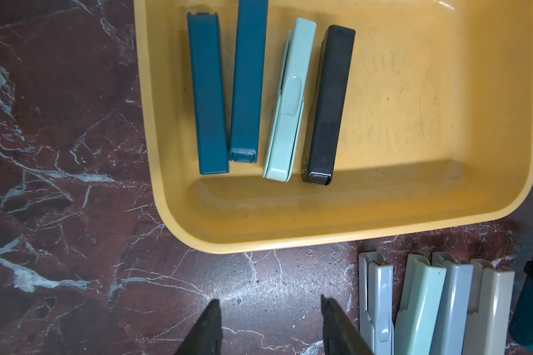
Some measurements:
**How far to the side of the end effector does the yellow tray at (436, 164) lie? Write numbers in words.**
Eight inches to the right.

**Distance the end effector must still advance to draw even with the yellow tray? Write numbers in words.**
Eight inches.

